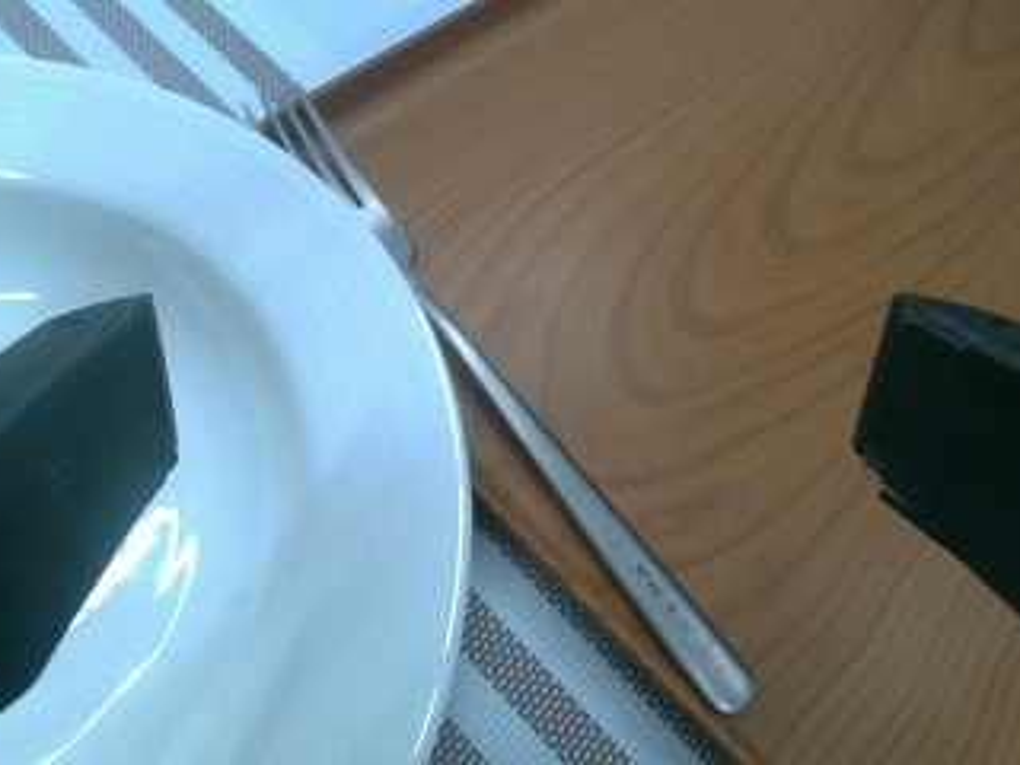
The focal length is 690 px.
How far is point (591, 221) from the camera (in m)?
0.203
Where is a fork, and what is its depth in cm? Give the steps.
Position in the image: (294, 125)
Edges: (280, 109), (747, 707)
Span in the image = √((747 − 280)² + (707 − 109)²) = 759 px
True span ≈ 19.1 cm
Depth = focal length × true span ÷ span in the image = 690 × 19.1 ÷ 759 = 17.4 cm
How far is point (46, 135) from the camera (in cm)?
15.9
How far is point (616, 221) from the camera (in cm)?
20.4
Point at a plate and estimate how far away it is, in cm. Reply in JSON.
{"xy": [23, 189], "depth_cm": 15.7}
